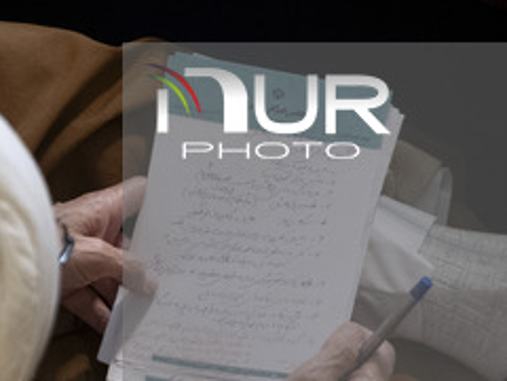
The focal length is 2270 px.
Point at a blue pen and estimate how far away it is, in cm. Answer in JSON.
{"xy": [389, 324], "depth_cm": 186.5}
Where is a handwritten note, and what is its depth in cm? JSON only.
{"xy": [241, 261], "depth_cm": 193.4}
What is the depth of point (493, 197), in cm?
231.7
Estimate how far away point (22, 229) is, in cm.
146.4
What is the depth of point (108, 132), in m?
2.02
